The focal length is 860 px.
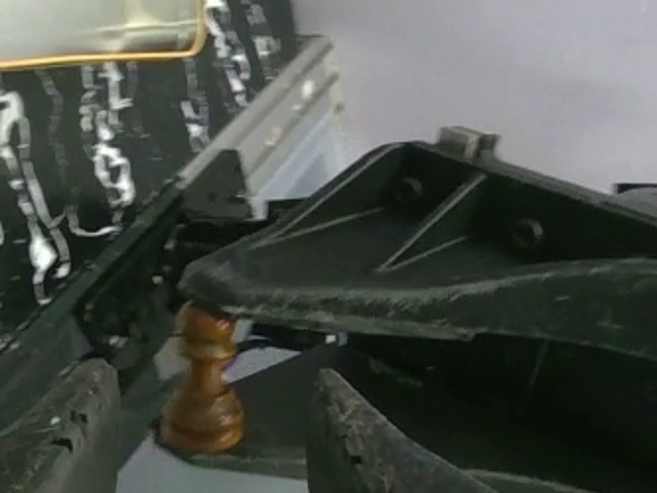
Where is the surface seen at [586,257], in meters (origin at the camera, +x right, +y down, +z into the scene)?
(0.055, 0.003, 0.193)

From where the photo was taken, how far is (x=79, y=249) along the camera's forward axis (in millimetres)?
465

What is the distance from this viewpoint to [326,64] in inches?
29.64

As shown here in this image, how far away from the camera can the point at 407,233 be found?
7.72 inches

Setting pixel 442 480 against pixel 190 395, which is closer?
pixel 442 480

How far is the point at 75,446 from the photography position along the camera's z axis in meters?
0.10

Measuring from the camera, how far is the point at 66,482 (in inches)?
3.59

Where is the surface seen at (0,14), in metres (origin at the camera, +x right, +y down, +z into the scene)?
(-0.156, -0.111, 0.393)

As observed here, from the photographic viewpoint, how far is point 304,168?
0.74 metres

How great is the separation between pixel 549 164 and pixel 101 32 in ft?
1.37

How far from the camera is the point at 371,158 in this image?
0.20 metres

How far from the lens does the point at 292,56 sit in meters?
0.71

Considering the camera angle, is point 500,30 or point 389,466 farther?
point 500,30

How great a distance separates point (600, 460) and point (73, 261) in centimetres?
33.0

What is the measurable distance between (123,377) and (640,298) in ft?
1.25

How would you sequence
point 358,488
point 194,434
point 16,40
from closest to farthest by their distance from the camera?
1. point 358,488
2. point 194,434
3. point 16,40

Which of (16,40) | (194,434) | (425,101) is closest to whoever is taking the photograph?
(194,434)

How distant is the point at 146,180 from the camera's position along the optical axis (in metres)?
0.52

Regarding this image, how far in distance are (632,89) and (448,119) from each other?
145mm

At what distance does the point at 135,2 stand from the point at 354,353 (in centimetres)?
32.4

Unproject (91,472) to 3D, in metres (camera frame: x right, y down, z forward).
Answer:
(-0.031, 0.030, 0.109)

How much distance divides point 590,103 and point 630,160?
5.9cm

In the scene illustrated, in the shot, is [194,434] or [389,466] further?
[194,434]
